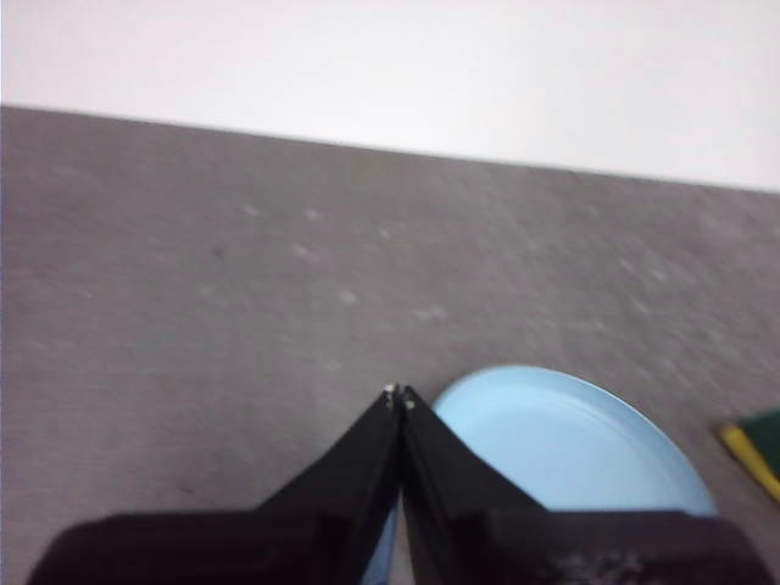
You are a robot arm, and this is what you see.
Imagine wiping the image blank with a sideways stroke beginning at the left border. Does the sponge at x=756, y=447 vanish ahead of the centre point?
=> no
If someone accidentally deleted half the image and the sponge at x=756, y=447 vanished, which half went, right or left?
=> right
